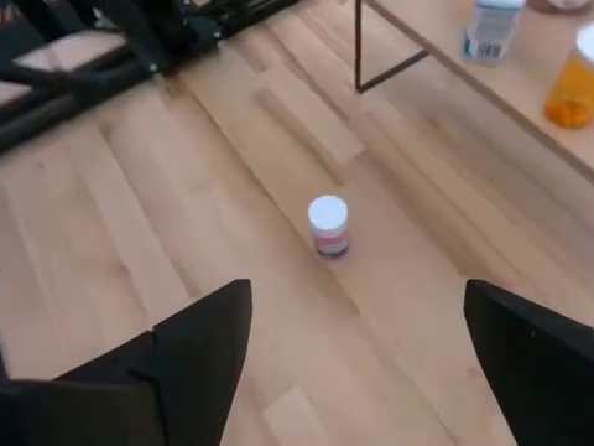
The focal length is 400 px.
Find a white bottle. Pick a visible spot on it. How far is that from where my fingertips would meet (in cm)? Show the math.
Where the fingertips would meet: at (363, 294), depth ~ 10.9 cm
White bottle: at (494, 22), depth ~ 32.6 cm
Ahead = object depth - fingertip depth = 32.6 - 10.9 = 21.7 cm
Right of the fingertips ~ 12.9 cm
Down from the fingertips ~ -18.4 cm
Distance = sqrt(ahead**2 + right**2 + down**2) = sqrt(21.7**2 + 12.9**2 + (-18.4)**2) = 31.2 cm
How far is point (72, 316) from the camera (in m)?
0.438
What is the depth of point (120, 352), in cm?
6.5
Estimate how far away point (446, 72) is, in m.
0.560
